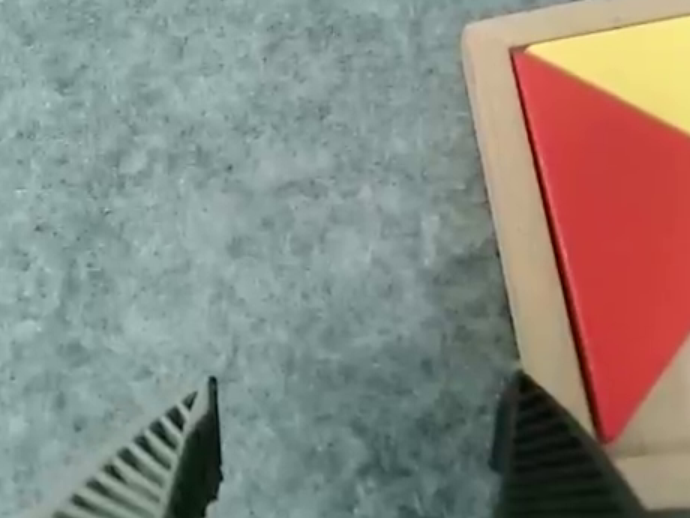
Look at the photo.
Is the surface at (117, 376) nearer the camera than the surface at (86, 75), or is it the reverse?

That would be the surface at (117, 376).

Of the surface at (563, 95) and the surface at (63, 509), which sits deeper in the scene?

The surface at (563, 95) sits farther back.

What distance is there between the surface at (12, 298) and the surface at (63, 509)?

The distance is about 3.7 inches.

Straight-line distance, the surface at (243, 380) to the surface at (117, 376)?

Looks like 1.2 inches.

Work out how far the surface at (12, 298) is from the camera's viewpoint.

Around 6.6 inches.

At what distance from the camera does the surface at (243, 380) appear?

It's roughly 6.0 inches from the lens.

